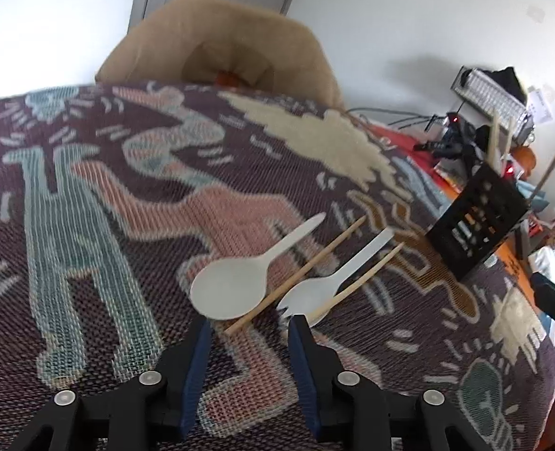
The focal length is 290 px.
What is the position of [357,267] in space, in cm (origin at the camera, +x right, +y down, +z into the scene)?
(6.4, 3.3, 22.3)

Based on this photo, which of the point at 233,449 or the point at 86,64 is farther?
the point at 86,64

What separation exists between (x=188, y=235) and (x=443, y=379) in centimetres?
22.3

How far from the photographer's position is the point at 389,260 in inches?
10.02

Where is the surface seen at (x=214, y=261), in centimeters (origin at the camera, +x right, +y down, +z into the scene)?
(-4.0, 2.3, 18.2)

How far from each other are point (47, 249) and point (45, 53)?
1558 mm

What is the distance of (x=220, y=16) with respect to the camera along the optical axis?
0.54 meters

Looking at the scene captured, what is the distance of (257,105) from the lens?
42.1 cm

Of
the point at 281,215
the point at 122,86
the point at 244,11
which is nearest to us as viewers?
the point at 281,215

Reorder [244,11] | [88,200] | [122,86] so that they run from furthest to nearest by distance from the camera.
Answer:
[244,11] → [122,86] → [88,200]

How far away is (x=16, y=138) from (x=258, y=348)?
295 millimetres

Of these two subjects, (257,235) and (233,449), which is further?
(257,235)

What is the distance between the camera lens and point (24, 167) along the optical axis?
171 millimetres

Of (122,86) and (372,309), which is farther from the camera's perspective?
(122,86)

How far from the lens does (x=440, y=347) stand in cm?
20.2

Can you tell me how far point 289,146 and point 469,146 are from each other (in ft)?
1.45

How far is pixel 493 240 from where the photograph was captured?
24.7 centimetres

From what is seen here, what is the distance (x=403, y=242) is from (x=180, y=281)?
23.1 cm

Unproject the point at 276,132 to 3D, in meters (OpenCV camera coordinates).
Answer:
(0.000, -0.121, 0.364)

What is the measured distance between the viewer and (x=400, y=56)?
0.94 m

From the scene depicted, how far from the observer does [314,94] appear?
625mm

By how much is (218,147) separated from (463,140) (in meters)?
0.54

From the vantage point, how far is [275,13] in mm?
588
